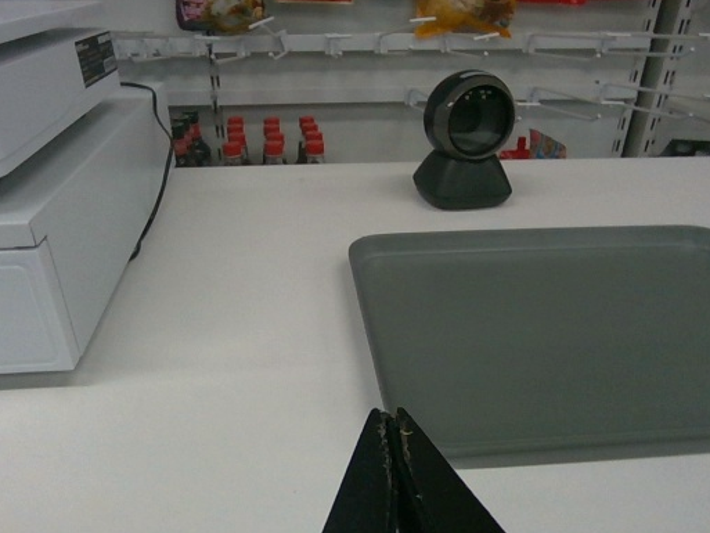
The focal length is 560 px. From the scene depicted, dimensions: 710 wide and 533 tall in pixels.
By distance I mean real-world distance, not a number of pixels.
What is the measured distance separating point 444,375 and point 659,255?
0.281 m

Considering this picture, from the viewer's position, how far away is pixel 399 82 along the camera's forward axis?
1.198 metres

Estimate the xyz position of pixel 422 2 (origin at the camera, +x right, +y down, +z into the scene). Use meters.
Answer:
(0.129, -0.510, 1.115)

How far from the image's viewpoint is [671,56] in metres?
1.250

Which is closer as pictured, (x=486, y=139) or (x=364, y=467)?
(x=364, y=467)

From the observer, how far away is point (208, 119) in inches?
46.68

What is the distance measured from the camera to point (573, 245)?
52.3cm

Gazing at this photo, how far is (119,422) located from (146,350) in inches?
2.80

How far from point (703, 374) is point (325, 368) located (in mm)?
244

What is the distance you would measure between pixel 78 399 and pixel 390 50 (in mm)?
1003

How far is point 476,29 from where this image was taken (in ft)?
3.742

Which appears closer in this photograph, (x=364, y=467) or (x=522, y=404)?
(x=364, y=467)

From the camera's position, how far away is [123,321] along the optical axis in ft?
1.337

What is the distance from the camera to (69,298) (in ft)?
1.082

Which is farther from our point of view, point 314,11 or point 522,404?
point 314,11

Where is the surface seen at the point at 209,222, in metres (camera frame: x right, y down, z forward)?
(-0.152, -0.046, 0.581)

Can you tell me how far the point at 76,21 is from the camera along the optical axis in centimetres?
42.6

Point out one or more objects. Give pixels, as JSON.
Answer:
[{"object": "black cable", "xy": [161, 194]}]
